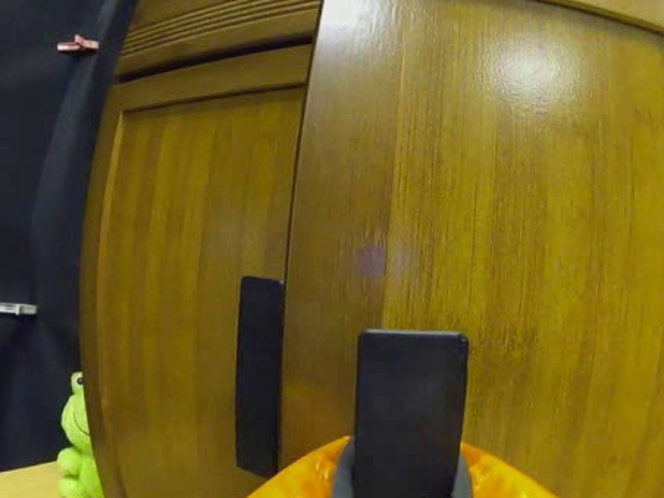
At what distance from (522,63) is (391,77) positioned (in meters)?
0.05

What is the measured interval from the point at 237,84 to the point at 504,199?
257mm

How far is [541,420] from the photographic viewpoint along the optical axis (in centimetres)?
14.9

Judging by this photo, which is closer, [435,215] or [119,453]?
[435,215]

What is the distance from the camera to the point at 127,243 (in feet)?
1.24

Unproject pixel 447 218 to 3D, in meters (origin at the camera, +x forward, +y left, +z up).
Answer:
(0.154, -0.039, 0.012)

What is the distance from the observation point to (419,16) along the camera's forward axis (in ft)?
0.50

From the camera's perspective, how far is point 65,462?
1.702 feet

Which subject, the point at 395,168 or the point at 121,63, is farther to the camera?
the point at 121,63

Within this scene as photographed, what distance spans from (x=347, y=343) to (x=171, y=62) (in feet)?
1.13

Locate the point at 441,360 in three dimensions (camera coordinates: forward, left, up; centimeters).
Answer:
(11.3, -2.7, -3.2)

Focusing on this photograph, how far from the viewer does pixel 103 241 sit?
1.281 feet

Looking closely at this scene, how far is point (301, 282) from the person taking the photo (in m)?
0.16

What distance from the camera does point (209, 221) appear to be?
1.109ft

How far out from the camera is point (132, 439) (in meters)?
0.38

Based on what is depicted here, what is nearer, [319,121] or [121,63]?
[319,121]

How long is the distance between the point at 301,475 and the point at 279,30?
0.33 metres

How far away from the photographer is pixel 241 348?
282mm

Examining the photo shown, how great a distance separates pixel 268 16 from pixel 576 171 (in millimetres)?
287

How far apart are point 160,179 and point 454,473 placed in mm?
333

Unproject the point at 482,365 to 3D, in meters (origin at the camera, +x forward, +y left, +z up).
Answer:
(0.151, -0.051, -0.046)
